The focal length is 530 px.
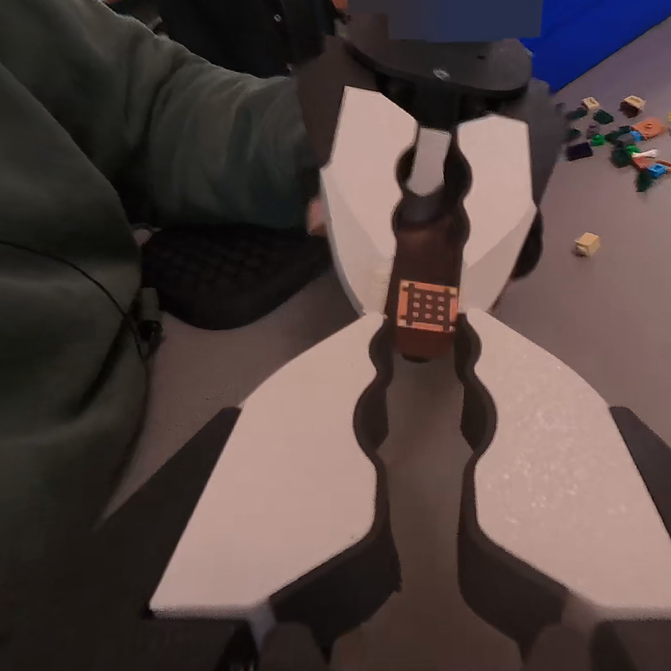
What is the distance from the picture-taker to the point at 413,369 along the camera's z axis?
265 mm

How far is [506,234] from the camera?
0.520 feet

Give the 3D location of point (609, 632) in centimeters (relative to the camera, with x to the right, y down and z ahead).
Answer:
(3.2, 3.5, 5.6)

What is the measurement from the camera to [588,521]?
0.221ft

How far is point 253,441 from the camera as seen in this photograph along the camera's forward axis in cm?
9.0

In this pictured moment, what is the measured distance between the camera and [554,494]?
7.2 cm

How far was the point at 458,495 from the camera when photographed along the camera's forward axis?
206 millimetres

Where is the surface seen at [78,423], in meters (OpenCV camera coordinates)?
(-0.119, 0.044, 0.279)

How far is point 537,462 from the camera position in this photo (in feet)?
0.26

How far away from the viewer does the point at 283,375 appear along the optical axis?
10.6 centimetres

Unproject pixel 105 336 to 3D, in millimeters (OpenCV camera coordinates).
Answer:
(-118, 2, 307)

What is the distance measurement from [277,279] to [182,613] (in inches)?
11.42

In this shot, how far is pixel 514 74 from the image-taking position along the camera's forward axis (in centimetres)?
19.7
